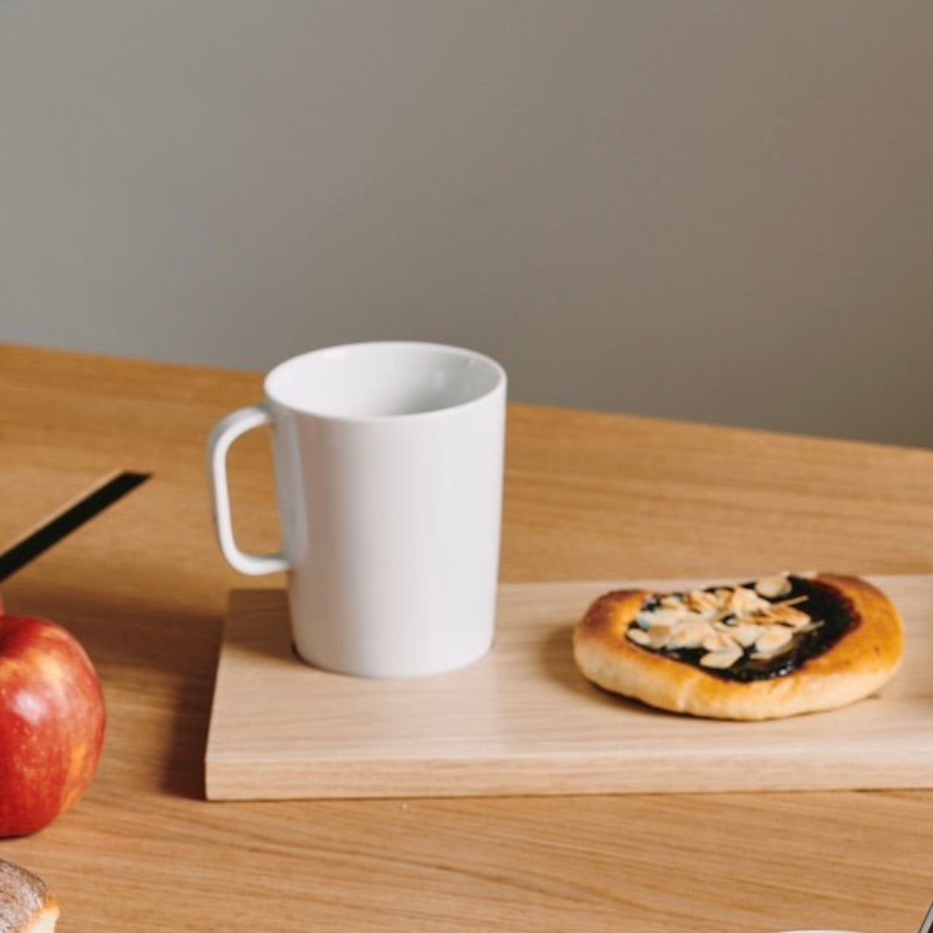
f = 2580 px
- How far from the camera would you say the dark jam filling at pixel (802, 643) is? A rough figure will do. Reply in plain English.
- 35 in.
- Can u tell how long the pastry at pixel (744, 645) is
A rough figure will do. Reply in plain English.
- Somewhere around 4 in.
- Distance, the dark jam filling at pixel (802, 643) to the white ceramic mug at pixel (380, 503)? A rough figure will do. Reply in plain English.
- Approximately 6 in.
